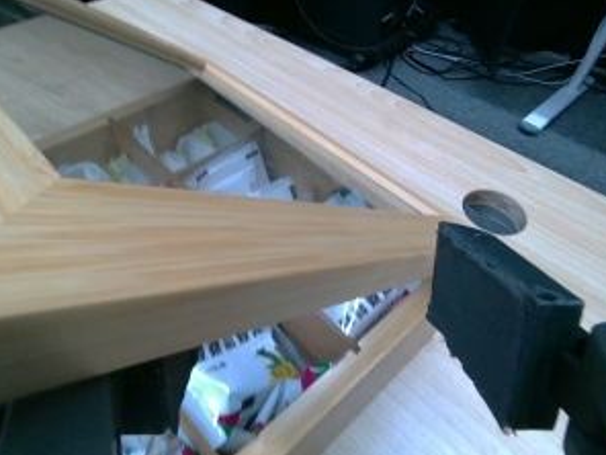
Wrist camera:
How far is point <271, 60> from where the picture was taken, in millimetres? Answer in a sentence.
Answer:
Seen from the camera, point <271, 60> lies at a depth of 490 mm.
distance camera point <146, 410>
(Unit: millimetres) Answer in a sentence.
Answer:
Point <146, 410> is at a depth of 69 mm.
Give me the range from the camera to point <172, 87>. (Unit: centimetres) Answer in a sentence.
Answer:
Point <172, 87> has a depth from the camera of 30.3 cm.
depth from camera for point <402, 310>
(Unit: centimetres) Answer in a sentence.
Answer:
Point <402, 310> sits 20.2 cm from the camera.
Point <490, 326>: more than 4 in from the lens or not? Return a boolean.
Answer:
False
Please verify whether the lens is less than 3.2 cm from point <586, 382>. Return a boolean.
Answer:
False
